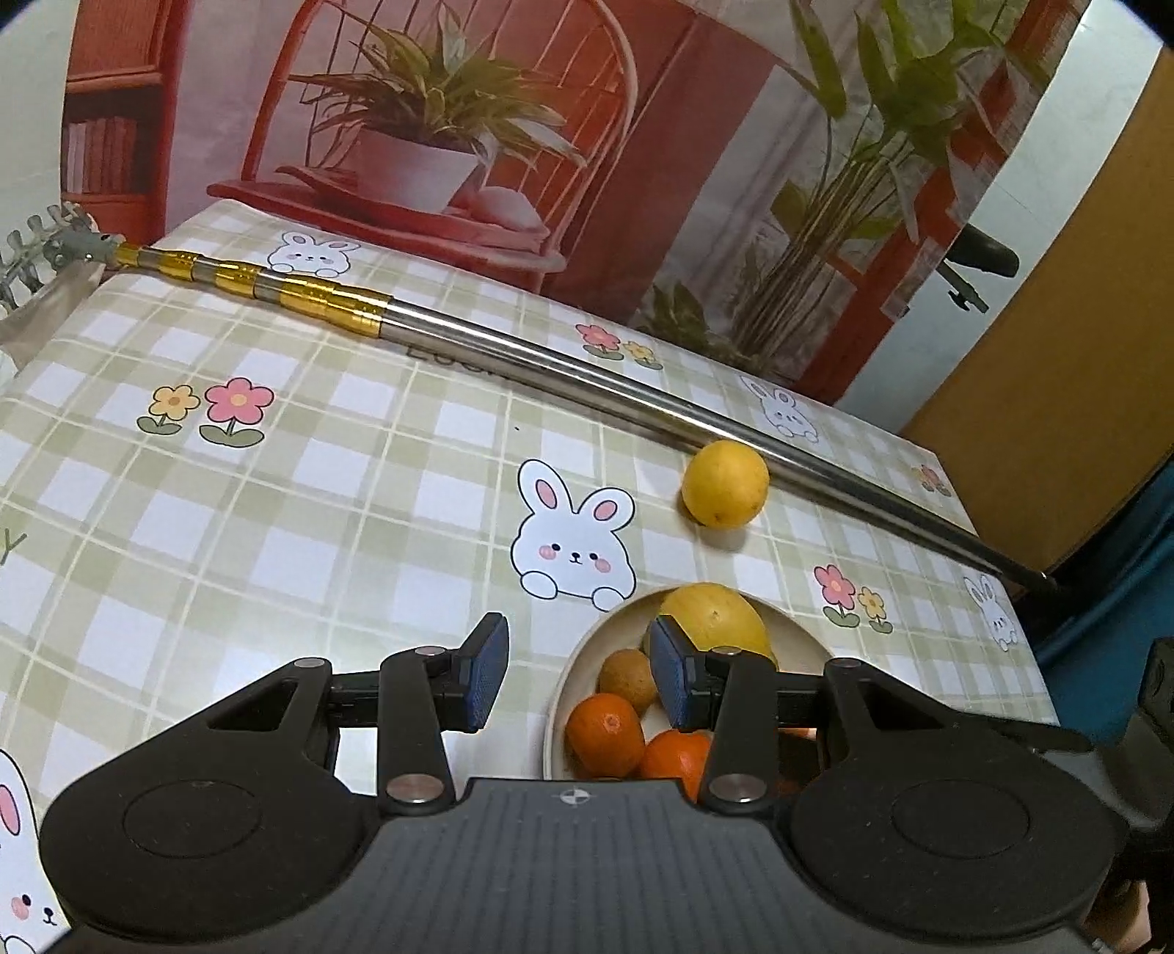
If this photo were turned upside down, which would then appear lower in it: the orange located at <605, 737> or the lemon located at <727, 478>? The lemon
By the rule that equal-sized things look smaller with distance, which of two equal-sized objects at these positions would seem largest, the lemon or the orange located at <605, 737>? The orange
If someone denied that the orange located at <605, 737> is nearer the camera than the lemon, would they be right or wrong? Wrong
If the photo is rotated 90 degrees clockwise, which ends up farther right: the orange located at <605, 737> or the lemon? The lemon
